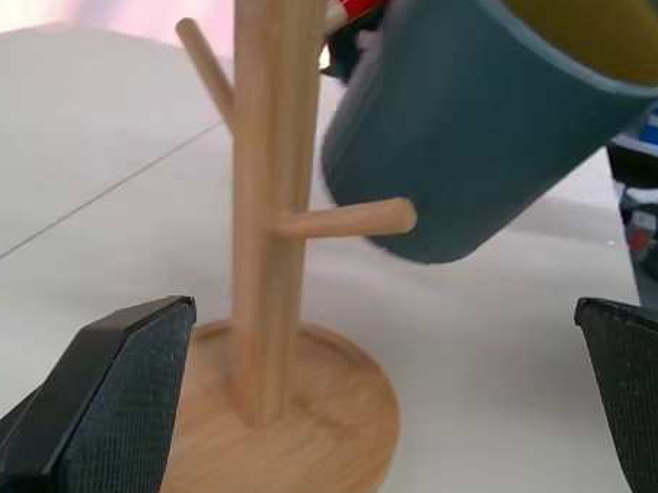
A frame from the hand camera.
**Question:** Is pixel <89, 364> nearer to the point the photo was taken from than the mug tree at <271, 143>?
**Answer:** yes

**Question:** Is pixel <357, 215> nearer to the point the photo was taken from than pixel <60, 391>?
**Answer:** no

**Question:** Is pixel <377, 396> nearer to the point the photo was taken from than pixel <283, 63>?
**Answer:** no

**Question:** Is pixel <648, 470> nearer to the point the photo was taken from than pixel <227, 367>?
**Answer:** yes

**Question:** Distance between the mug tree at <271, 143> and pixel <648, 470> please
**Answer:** ~135 mm

